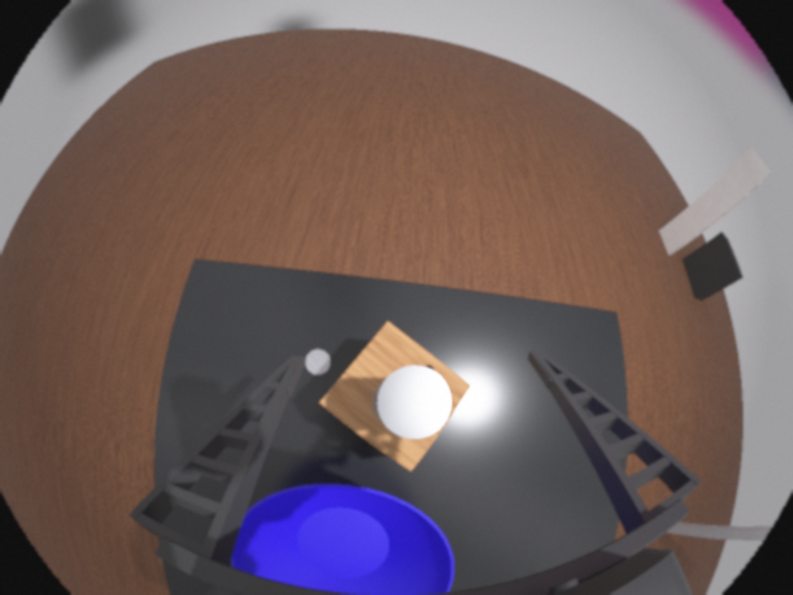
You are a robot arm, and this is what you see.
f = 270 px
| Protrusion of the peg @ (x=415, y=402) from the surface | 6.0 centimeters |
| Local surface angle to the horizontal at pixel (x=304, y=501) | 54° |
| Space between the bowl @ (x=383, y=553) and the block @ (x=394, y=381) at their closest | 2.3 centimeters |
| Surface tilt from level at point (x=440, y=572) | 64° |
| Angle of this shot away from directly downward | 24° |
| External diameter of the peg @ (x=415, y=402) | 3.7 centimeters |
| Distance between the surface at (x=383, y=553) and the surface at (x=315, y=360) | 20.8 centimeters |
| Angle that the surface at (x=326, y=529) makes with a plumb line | 90° |
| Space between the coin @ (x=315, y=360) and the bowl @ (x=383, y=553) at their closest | 10.7 centimeters |
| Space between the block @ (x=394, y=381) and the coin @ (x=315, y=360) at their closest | 2.1 centimeters |
